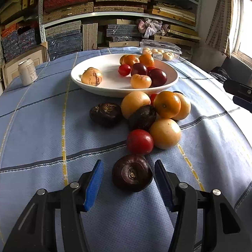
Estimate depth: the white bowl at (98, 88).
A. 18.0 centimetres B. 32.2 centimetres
A
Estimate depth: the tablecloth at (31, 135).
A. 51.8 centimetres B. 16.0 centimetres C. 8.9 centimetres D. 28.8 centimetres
B
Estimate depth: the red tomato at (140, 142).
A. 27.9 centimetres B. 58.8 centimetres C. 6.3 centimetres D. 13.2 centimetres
D
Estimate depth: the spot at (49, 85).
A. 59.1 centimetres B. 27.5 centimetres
B
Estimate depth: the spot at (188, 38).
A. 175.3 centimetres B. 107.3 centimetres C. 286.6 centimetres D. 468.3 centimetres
B
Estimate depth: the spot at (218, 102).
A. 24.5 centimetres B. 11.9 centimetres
A
